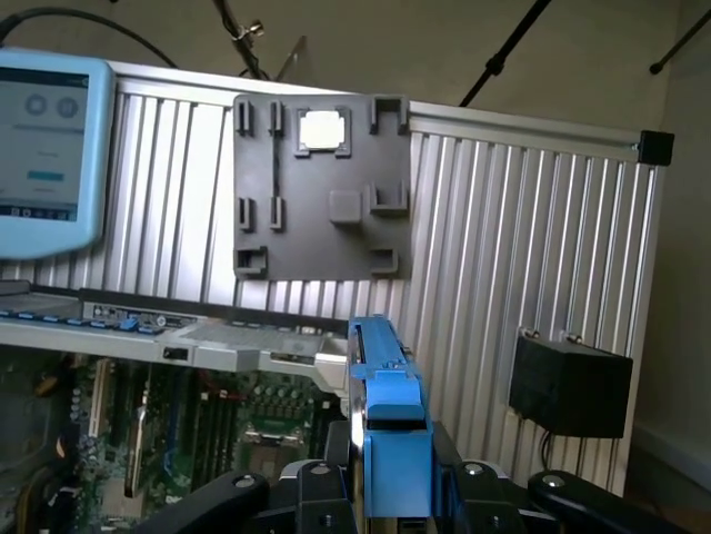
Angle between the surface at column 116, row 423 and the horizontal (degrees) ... 7
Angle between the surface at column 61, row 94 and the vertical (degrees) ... 87
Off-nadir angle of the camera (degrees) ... 2
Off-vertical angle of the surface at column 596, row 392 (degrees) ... 81
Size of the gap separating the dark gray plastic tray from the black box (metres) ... 0.145
